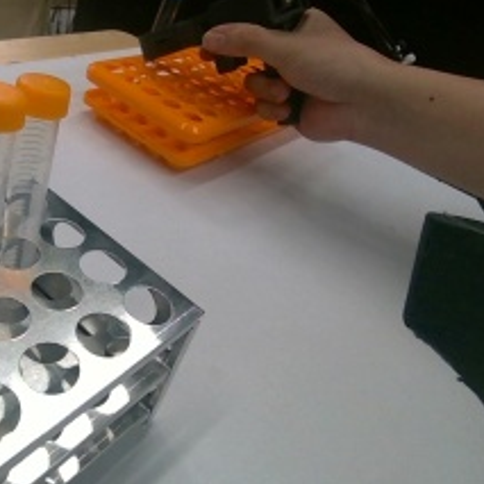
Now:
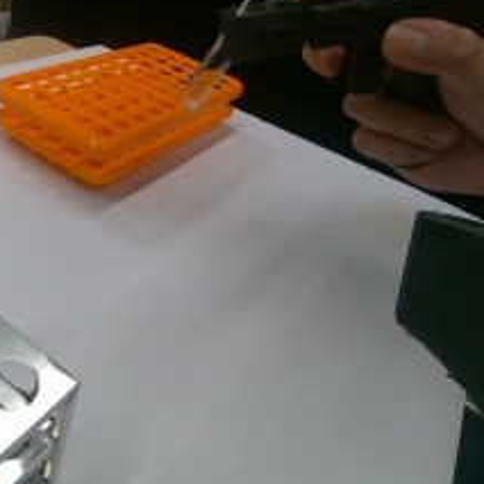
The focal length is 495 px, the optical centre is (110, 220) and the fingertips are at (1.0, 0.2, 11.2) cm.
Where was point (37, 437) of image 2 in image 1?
[152, 365]
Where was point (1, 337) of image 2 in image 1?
[131, 269]
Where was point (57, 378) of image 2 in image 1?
[183, 307]
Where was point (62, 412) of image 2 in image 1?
[178, 344]
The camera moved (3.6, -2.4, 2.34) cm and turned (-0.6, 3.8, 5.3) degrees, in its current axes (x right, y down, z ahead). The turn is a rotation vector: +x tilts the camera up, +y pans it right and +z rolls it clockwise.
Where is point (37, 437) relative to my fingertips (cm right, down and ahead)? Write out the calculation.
In image 1: (152, 365)
Lens distortion: small
Corrected for the turn = (152, 365) rotated by (0.6, -3.8, -5.3) degrees = (132, 356)
Disparity in x = 132 − 37 = 95 px
Pixels from centre = 132 − 110 = 22 px
Depth = (focal length × move right − pixels from centre × move ahead) ÷ disparity = (495 × 3.6 − 22 × 2.34) ÷ 95 = (1782 − 51.48) ÷ 95 = 1730.52 ÷ 95 = 18.2 cm
Right of the camera = (x − centre x) × depth ÷ focal length = (37 − 110) × 18.2 ÷ 495 = -2.7 cm
Down from the camera = (y − centre y) × depth ÷ focal length = (437 − 220) × 18.2 ÷ 495 = 8.0 cm
From the fingertips = (right, down, depth) − fingertips = (-2.7, 8.0, 18.2) − (1.0, 0.2, 11.2) = (-3.7, 7.8, 7.0) cm
Between the fingers? no
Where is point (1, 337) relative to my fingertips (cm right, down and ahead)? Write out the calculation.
In image 1: (131, 269)
Lens distortion: small
Corrected for the turn = (131, 269) rotated by (0.6, -3.8, -5.3) degrees = (102, 263)
Disparity in x = 102 − 1 = 101 px
Pixels from centre = 102 − 110 = -8 px
Depth = (focal length × move right − pixels from centre × move ahead) ÷ disparity = (495 × 3.6 − (-8) × 2.34) ÷ 101 = (1782 − (-18.72)) ÷ 101 = 1800.72 ÷ 101 = 17.8 cm
Right of the camera = (x − centre x) × depth ÷ focal length = (1 − 110) × 17.8 ÷ 495 = -3.9 cm
Down from the camera = (y − centre y) × depth ÷ focal length = (337 − 220) × 17.8 ÷ 495 = 4.2 cm
From the fingertips = (right, down, depth) − fingertips = (-3.9, 4.2, 17.8) − (1.0, 0.2, 11.2) = (-4.9, 4.0, 6.6) cm
Between the fingers? no
